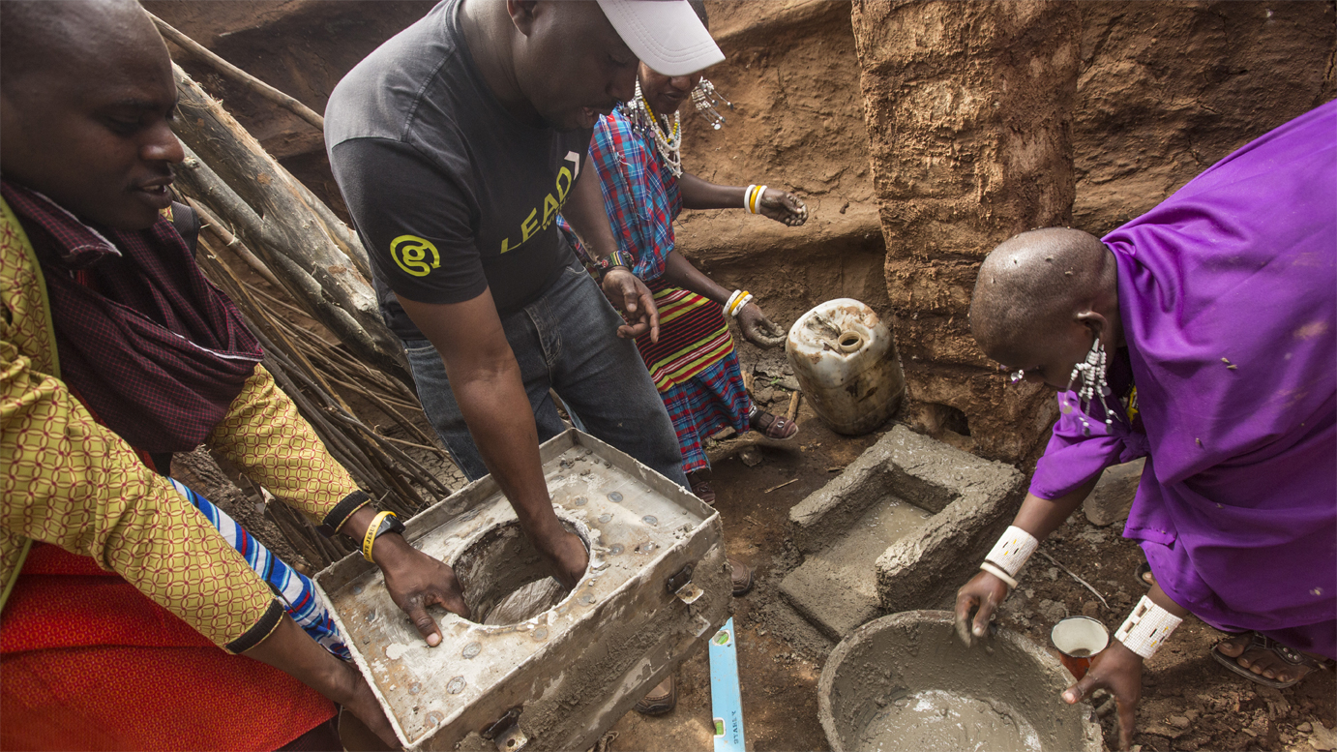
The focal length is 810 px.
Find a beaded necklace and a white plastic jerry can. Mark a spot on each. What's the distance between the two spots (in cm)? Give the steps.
Beaded necklace: pixel (658, 132), depth ≈ 203.0 cm
White plastic jerry can: pixel (846, 366), depth ≈ 226.6 cm
Offset across the image ≈ 78.6 cm
Depth offset = 226.6 - 203.0 = 23.6 cm
Distance = √(offset across the image² + depth offset²) = √(78.6² + 23.6²) = 82.1 cm
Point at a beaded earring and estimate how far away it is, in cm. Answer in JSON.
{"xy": [1091, 383], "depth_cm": 111.2}
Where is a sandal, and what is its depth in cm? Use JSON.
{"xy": [1276, 650], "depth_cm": 145.2}
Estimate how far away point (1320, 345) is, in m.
0.974
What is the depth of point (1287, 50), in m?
2.030
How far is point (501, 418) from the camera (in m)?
1.142
